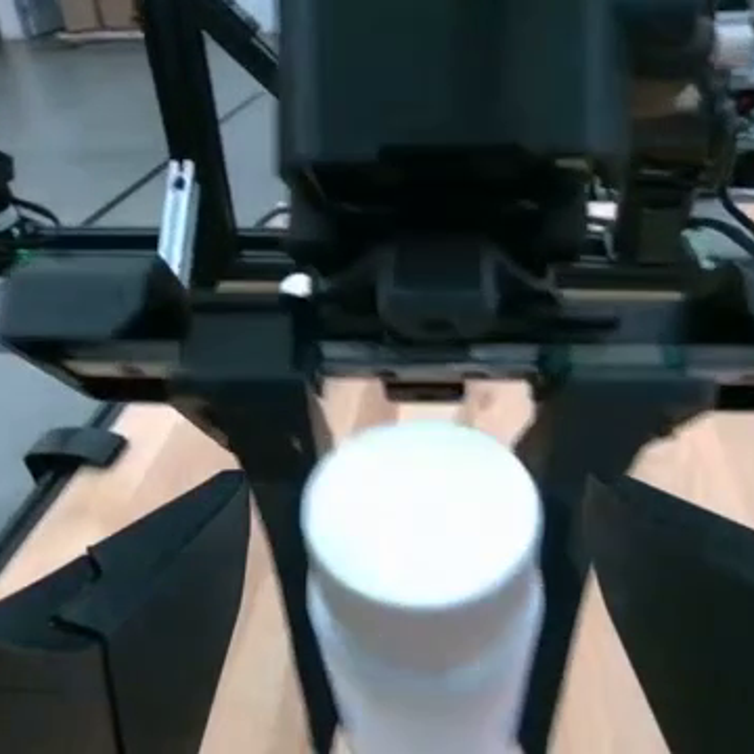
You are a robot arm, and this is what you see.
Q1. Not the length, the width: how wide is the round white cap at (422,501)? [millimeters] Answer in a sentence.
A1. To fit around the round white cap at (422,501), the fingers should spread 33 mm.

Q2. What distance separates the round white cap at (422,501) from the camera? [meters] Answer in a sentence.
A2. The estimated depth of the round white cap at (422,501) from the camera is 0.104 m.

